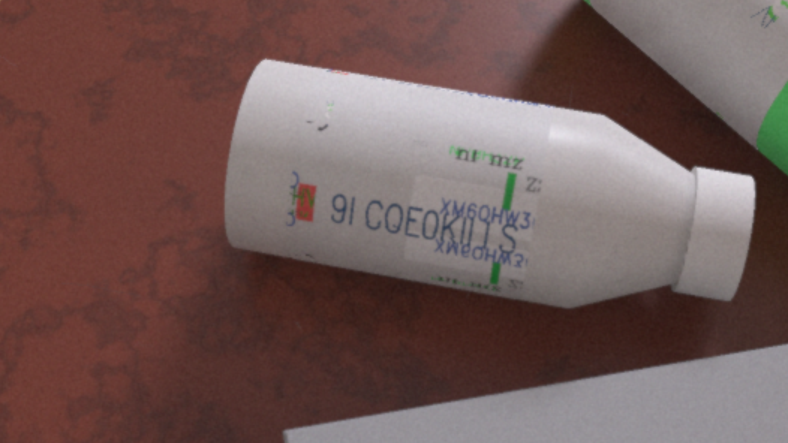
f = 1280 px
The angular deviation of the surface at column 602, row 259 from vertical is 25°.
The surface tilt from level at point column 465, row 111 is 17°.
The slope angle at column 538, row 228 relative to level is 47°.
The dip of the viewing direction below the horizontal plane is 57°.
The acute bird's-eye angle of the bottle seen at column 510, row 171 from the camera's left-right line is 12°.
